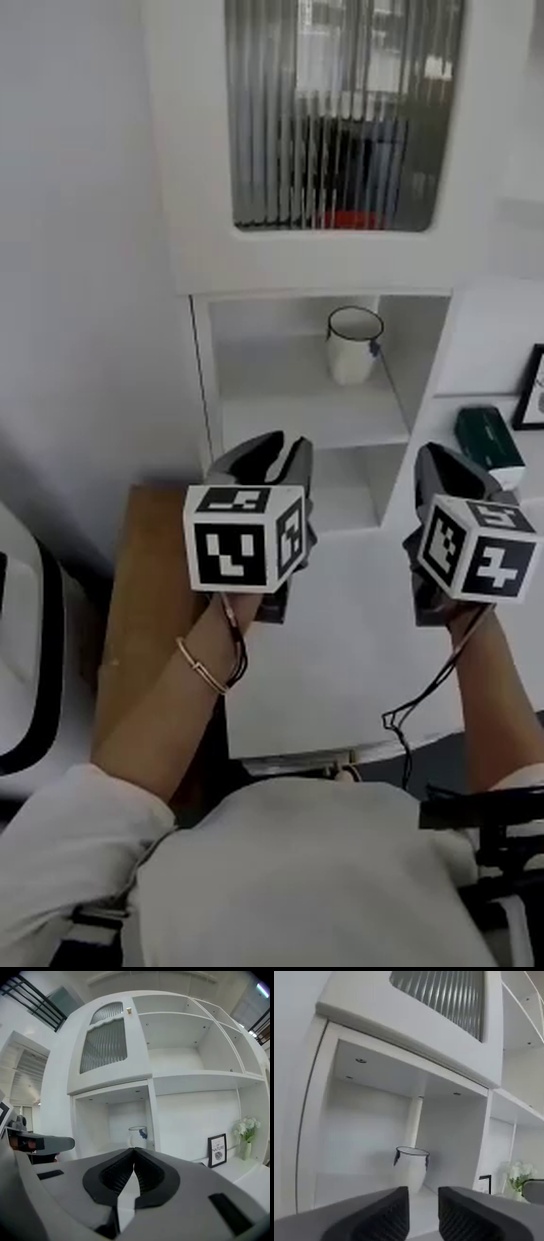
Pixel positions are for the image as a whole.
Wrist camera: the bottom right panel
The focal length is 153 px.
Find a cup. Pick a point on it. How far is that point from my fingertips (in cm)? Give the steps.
Where the fingertips would meet: at (434, 1185), depth ~ 11.0 cm
Cup: at (412, 1166), depth ~ 30.6 cm
Ahead = object depth - fingertip depth = 30.6 - 11.0 = 19.6 cm
Right of the fingertips ~ -3.3 cm
Down from the fingertips ~ 5.5 cm
Distance = sqrt(ahead**2 + right**2 + down**2) = sqrt(19.6**2 + (-3.3)**2 + 5.5**2) = 20.6 cm
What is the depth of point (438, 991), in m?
0.185
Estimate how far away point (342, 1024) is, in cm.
13.2
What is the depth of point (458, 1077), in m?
0.225
